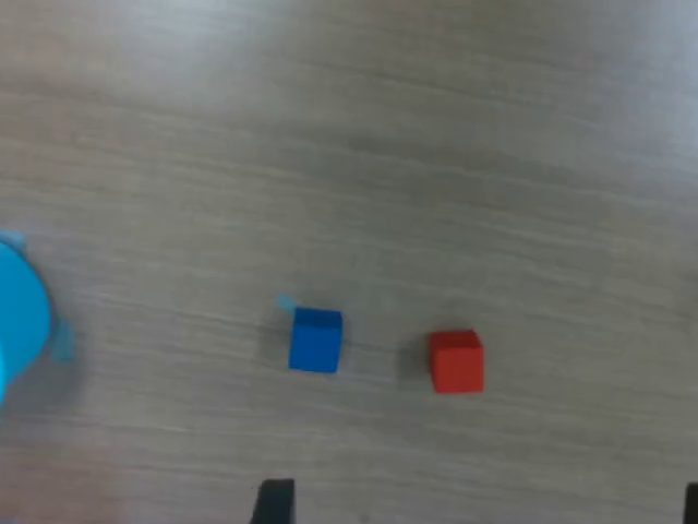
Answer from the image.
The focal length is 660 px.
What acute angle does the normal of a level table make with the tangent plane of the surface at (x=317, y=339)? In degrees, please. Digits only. 84
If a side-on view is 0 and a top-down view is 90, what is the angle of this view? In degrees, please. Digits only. 75
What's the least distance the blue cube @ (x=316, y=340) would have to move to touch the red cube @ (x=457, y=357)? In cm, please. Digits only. 5
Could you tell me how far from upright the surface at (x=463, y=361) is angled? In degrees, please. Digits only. 89
